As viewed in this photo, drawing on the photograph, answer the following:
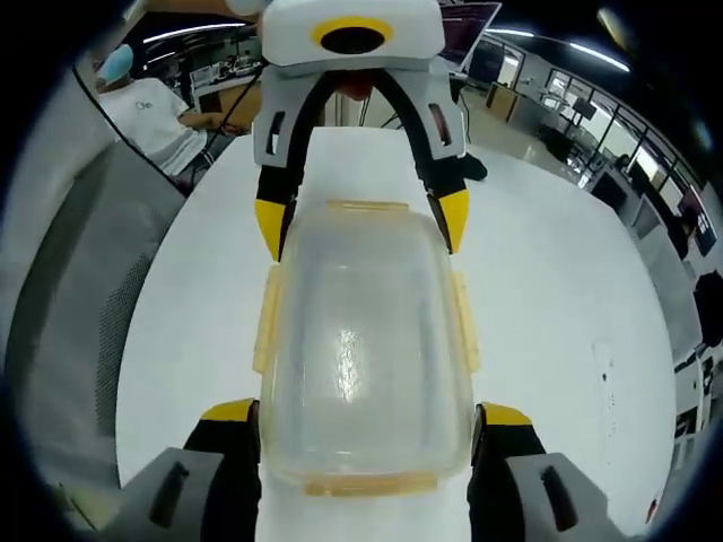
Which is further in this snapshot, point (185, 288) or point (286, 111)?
point (185, 288)

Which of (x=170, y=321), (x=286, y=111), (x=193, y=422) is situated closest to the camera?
(x=286, y=111)

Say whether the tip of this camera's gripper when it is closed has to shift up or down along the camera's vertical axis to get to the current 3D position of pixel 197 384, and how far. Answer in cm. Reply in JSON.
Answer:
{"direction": "down", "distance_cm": 3.0}

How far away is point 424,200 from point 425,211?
0.077ft

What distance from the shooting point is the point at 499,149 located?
7.560 feet

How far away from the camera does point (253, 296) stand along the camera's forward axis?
0.206 meters

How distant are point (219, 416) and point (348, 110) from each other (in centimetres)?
198.7

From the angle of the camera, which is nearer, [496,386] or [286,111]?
[286,111]

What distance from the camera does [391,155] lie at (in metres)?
0.349

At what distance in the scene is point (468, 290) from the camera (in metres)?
0.227

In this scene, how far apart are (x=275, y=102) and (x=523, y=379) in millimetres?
302

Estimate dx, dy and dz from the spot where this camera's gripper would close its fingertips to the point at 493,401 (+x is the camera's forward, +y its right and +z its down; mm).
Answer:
(44, 105, 46)

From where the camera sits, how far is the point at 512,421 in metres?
0.075

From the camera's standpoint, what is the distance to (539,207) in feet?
1.085

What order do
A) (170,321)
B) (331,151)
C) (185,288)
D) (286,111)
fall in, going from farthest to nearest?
(331,151) > (185,288) > (170,321) > (286,111)

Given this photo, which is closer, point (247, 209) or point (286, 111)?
point (286, 111)

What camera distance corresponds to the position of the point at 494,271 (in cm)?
24.3

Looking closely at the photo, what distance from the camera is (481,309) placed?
217mm

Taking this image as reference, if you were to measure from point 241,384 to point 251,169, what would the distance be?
0.313 meters

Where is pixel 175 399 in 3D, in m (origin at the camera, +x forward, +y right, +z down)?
(0.148, -0.170, 0.101)

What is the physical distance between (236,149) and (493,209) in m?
0.463

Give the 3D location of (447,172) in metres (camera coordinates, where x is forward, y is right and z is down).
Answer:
(0.129, 0.053, -0.072)

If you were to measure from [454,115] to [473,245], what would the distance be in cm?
17.9

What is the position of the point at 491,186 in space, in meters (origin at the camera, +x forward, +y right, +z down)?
(0.335, 0.219, -0.172)

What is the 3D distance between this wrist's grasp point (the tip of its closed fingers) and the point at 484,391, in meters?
0.114

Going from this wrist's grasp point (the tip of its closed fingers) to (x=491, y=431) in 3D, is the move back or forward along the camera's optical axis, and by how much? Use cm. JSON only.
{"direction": "back", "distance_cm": 5.6}

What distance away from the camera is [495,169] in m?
0.373
